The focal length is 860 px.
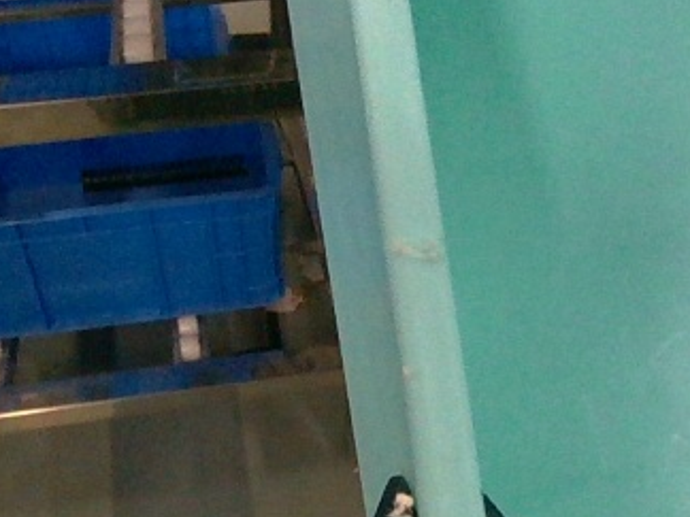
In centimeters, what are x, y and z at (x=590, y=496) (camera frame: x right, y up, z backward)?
(4.4, -4.3, -15.5)

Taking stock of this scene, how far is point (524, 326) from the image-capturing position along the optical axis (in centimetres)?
15.9

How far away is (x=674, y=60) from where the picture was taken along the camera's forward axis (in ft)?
0.564

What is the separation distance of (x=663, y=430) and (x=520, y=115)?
6.4 cm

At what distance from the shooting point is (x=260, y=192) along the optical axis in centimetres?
88.6

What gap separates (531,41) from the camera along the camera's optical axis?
0.167 m

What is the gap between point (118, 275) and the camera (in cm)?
89.5

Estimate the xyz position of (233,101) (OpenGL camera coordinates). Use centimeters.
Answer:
(-7.4, 10.3, -57.9)

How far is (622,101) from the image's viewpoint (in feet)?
0.554

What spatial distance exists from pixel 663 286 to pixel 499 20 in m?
0.059

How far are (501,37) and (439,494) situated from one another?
116mm

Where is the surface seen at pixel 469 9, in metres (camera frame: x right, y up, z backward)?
(0.023, 0.046, -0.165)

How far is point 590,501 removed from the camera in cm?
15.5

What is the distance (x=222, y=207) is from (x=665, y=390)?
70.8 centimetres

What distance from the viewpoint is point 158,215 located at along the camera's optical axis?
84.9 cm

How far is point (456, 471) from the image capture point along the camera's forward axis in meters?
0.070
